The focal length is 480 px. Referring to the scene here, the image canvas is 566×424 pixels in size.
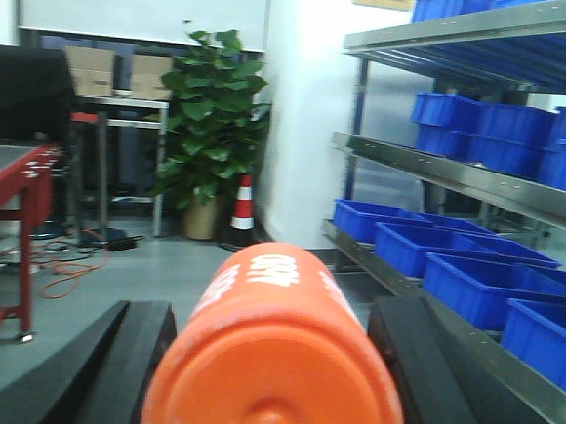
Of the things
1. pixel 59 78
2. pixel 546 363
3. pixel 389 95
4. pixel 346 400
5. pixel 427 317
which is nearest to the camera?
pixel 346 400

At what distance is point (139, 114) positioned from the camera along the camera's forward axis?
3106 millimetres

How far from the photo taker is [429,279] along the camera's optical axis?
6.518 feet

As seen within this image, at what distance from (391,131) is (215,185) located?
43.74 inches

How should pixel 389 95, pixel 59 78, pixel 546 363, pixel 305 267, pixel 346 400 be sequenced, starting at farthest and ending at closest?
pixel 389 95, pixel 59 78, pixel 546 363, pixel 305 267, pixel 346 400

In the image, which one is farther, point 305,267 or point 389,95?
point 389,95

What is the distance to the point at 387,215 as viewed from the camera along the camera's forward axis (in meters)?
2.732

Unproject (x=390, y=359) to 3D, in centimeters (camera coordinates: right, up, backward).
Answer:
(1.9, -2.7, -9.0)

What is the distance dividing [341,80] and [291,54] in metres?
0.349

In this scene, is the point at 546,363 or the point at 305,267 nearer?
the point at 305,267

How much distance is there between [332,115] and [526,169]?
1031 mm

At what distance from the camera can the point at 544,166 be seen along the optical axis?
5.765ft

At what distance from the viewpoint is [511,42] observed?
5.552 feet

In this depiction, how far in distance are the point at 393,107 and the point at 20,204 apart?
6.598ft

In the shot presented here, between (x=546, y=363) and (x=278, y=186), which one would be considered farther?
(x=278, y=186)

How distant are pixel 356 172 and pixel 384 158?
546 mm

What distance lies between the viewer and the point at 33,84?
2051 mm

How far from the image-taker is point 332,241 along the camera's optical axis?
8.813 ft

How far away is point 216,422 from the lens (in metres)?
0.081

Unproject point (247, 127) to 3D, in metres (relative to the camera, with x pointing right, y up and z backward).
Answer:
(-0.224, 0.536, -3.010)

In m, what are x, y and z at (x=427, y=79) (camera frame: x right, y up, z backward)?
(0.851, 0.783, -2.855)

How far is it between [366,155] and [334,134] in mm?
354

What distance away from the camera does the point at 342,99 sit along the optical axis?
271.2 cm
